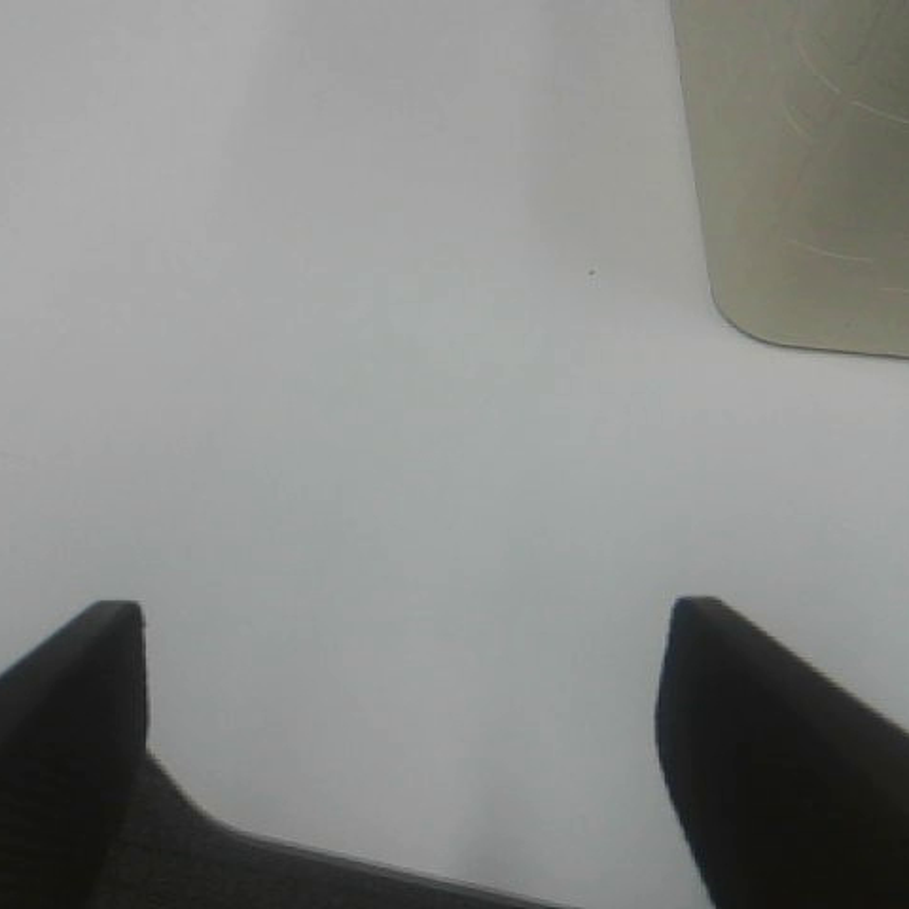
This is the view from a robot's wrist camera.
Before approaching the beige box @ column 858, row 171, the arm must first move 15.5 centimeters right and 3.7 centimeters up.
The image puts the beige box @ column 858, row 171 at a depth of 31.6 centimeters.
